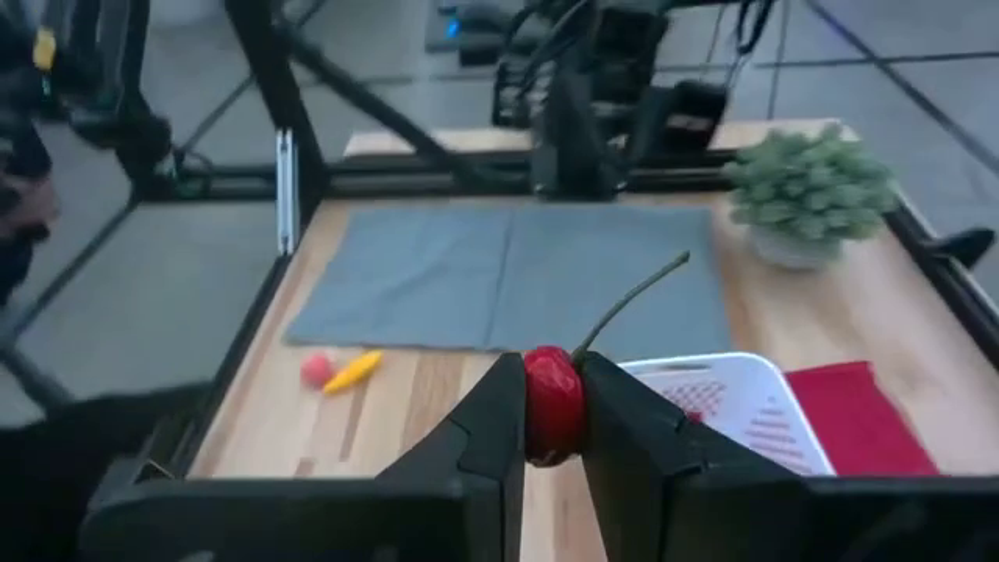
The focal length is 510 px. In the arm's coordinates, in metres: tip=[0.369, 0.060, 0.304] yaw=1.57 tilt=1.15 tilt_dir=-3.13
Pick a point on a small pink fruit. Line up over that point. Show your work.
Small pink fruit: pixel (317, 366)
Where the gripper would land: (549, 370)
Offset right in the picture ≈ -0.197 m
Offset up in the picture ≈ 0.225 m
Picture right, in the arm's axes = (cos(yaw), sin(yaw)) = (cos(1.57), sin(1.57)) = (0.001, 1.000)
Picture up, in the arm's axes = (-sin(yaw), cos(yaw)) = (-1.000, 0.001)
Move = offset right × picture right + offset up × picture up = -0.197 × (0.001, 1.000) + 0.225 × (-1.000, 0.001) = (-0.225, -0.197) m
New position = tip + move = (0.369, 0.060) + (-0.225, -0.197) = (0.144, -0.137) m
Distance to move = √((-0.225)² + (-0.197)²) = 0.299 m
Lined up already (within 0.02 m)? 0.299 ≥ 0.02, so no
